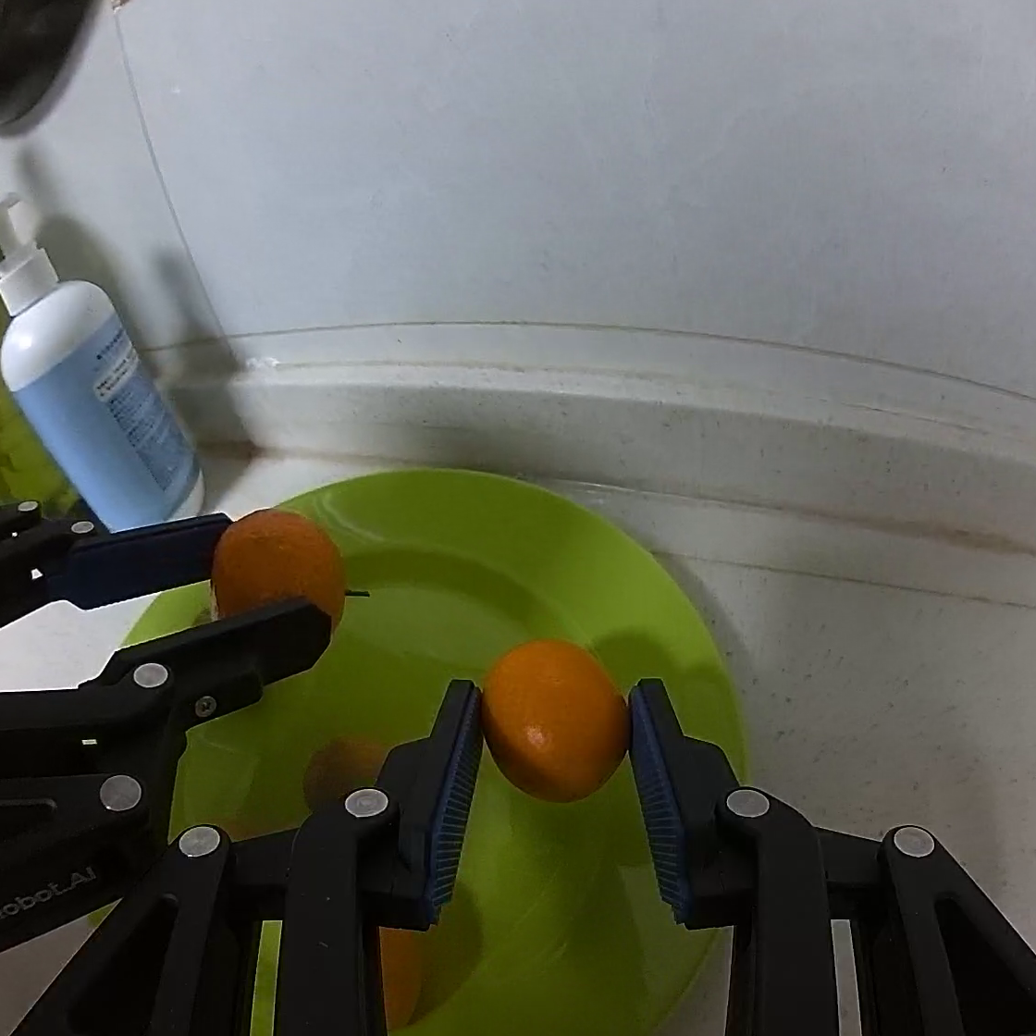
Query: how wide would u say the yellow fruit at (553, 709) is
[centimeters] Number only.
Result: 2.9
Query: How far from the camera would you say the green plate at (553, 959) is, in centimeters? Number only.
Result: 11.2
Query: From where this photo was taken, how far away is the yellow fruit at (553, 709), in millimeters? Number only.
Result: 108
